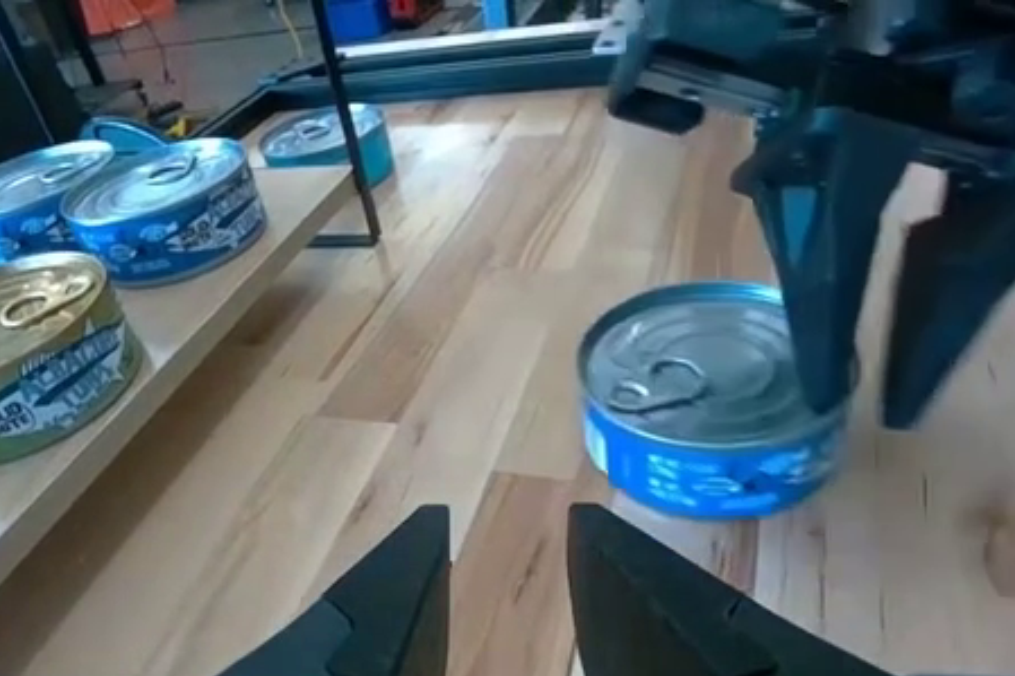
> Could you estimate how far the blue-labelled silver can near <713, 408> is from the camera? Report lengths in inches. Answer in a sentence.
From the viewpoint of this photo, the blue-labelled silver can near <713, 408> is 8.5 in away.
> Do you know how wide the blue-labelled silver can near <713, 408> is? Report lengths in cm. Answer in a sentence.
The true width of the blue-labelled silver can near <713, 408> is 6.4 cm.
